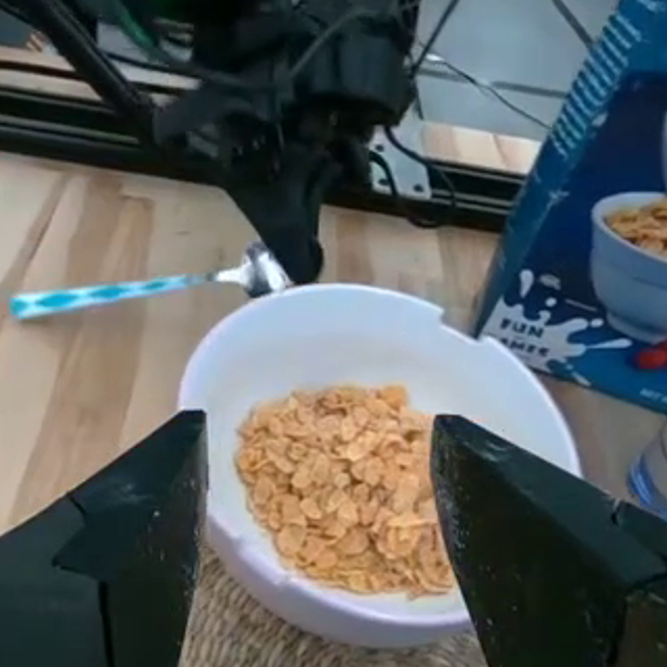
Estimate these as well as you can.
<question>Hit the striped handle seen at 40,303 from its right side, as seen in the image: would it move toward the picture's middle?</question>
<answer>No</answer>
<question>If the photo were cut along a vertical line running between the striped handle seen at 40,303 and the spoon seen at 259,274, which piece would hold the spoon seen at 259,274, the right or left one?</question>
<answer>Right</answer>
